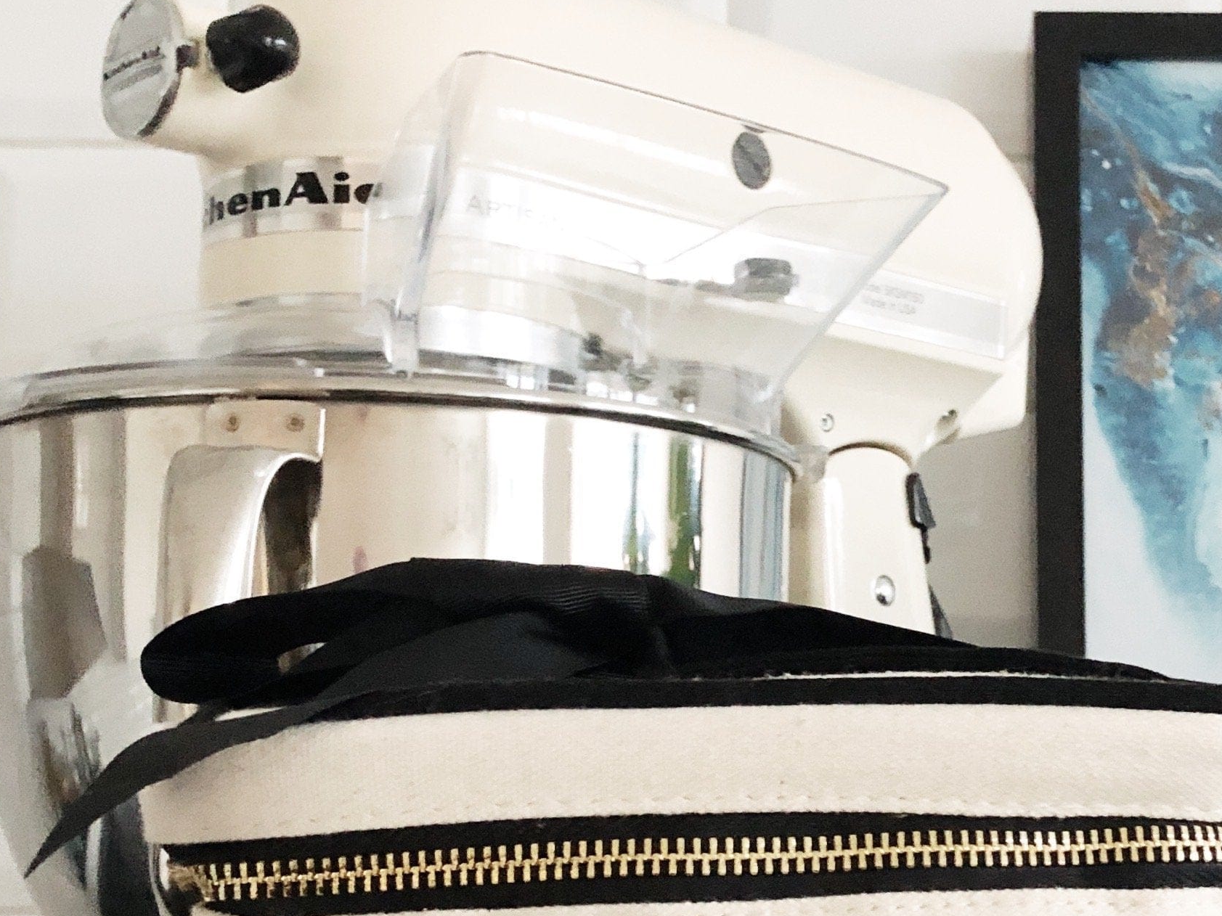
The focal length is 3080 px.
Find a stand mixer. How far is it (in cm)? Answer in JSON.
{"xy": [462, 382], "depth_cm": 72.1}
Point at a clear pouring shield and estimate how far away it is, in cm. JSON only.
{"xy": [624, 239], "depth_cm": 80.5}
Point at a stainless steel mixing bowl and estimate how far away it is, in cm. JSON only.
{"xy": [269, 529], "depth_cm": 71.7}
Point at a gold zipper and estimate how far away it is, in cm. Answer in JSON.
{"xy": [756, 858], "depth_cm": 58.1}
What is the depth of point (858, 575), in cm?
89.4
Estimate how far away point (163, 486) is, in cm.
72.4
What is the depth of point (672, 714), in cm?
58.0
